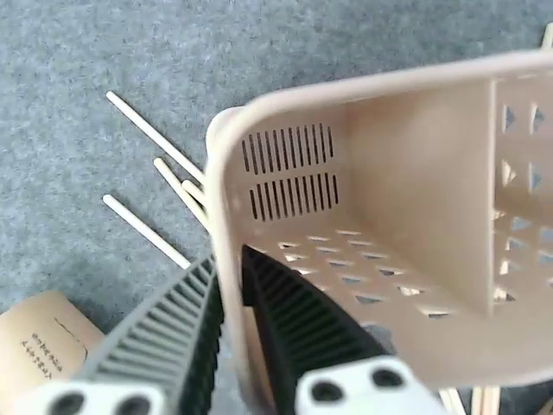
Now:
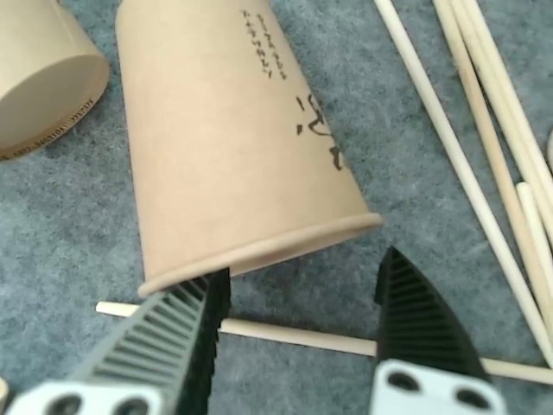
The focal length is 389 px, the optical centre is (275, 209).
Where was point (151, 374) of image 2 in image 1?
on the gripper
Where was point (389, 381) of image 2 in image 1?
on the gripper
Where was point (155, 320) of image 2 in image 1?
on the gripper
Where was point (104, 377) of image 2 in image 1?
on the gripper
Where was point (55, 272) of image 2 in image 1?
out of view
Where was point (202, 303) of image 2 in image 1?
on the gripper
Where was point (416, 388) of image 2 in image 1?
on the gripper
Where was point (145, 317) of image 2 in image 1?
on the gripper
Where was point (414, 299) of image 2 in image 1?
on the gripper
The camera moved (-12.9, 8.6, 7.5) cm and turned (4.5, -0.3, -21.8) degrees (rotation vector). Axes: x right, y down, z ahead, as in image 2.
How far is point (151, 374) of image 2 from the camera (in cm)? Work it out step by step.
Same point in image 1: it moves with the camera, so can't triangulate
Estimated depth ≈ 7.8 cm
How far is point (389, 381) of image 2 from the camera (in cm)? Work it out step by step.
Same point in image 1: it moves with the camera, so can't triangulate
Estimated depth ≈ 7.7 cm
